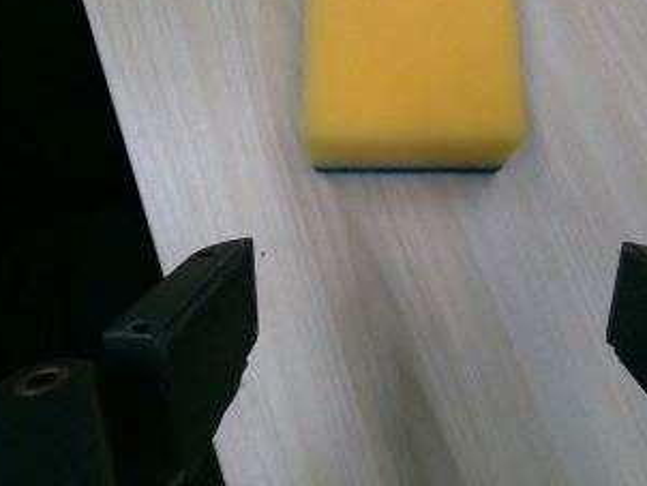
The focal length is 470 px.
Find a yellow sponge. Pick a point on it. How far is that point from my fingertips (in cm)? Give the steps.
Where the fingertips would meet: pixel (423, 255), depth ≈ 11.2 cm
Yellow sponge: pixel (412, 88), depth ≈ 14.3 cm
Forward = object depth − fingertip depth = 14.3 − 11.2 = 3.1 cm
Right of the fingertips ≈ -0.1 cm
Down from the fingertips ≈ -5.0 cm
Distance = √(forward² + right² + down²) = √(3.1² + (-0.1)² + (-5.0)²) = 5.9 cm
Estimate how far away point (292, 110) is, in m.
0.178
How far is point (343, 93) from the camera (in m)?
0.143
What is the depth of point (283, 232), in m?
0.169
